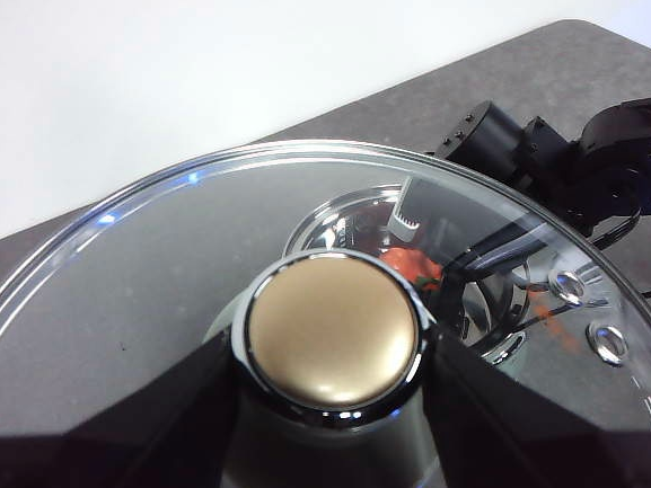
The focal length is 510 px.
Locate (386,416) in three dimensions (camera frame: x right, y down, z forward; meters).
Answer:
(0.012, 0.033, 0.099)

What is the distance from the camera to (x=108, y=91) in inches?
28.22

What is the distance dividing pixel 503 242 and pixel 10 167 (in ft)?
2.337

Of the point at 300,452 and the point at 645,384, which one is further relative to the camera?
the point at 645,384

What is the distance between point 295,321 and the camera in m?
0.107

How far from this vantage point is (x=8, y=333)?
6.48 inches

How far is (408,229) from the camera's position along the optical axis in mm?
235

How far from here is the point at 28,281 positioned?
0.170m

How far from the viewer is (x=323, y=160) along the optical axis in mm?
209

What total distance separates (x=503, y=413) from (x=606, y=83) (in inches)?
39.54

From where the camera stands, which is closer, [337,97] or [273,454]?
[273,454]

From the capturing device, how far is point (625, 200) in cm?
32.7

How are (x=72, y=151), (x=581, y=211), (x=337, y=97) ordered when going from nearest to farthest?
(x=581, y=211) < (x=72, y=151) < (x=337, y=97)

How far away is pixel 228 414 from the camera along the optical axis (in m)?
0.113

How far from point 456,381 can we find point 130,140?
77.0 centimetres

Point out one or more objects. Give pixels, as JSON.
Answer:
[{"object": "pumpkin", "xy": [404, 265]}, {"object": "glass lid", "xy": [142, 289]}]

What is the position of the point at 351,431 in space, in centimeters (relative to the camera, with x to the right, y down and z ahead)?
(0.5, 3.6, 10.0)

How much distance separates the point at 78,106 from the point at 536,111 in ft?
2.380
